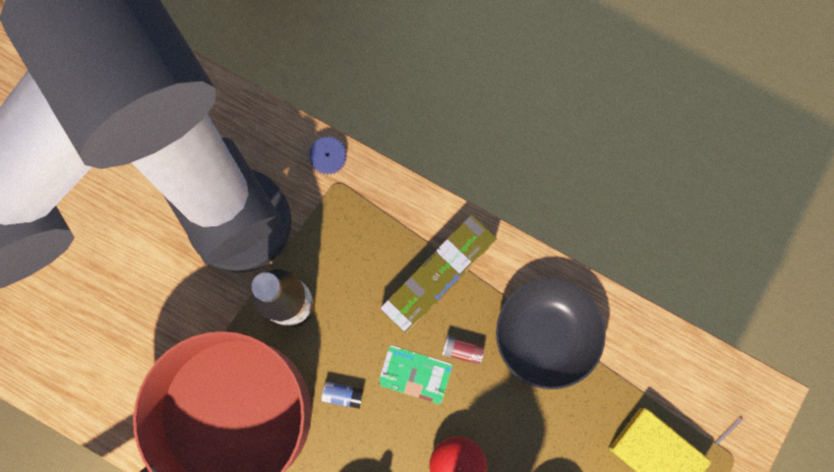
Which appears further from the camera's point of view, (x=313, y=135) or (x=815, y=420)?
(x=815, y=420)

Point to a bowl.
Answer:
[551, 333]

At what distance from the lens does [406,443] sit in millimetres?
1196

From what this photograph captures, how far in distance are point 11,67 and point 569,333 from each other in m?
0.842

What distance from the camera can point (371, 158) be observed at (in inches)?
49.52

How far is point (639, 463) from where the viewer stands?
3.802 ft

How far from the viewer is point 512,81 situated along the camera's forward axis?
6.707 feet

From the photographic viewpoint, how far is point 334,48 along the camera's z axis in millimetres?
2053

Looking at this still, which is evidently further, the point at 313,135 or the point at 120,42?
the point at 313,135

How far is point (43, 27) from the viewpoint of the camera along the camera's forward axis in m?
0.606

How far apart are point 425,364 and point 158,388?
0.338 metres

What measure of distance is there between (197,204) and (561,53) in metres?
1.302

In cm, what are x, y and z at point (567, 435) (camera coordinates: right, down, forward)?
(19.5, 25.8, 119.9)

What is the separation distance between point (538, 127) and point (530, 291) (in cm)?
88.7

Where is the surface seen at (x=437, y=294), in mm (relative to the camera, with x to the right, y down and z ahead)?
(26, 75, 1190)

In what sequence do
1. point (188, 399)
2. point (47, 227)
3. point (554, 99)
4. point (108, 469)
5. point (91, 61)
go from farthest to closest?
point (554, 99), point (108, 469), point (188, 399), point (47, 227), point (91, 61)

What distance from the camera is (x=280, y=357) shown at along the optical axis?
1098mm

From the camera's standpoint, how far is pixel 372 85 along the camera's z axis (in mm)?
2041

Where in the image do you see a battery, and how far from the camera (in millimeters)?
[342, 394], 1180 millimeters
